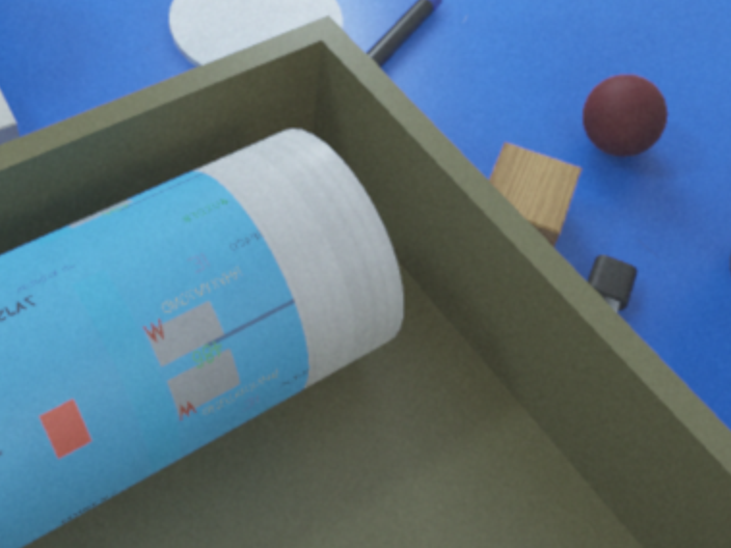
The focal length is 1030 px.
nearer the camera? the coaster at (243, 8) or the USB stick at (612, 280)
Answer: the USB stick
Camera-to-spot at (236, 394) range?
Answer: 0.335 m
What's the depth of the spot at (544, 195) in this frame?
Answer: 0.439 m
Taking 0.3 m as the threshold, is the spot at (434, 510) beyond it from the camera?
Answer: yes
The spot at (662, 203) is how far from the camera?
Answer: 0.480 m
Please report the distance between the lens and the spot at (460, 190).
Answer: 0.375 m
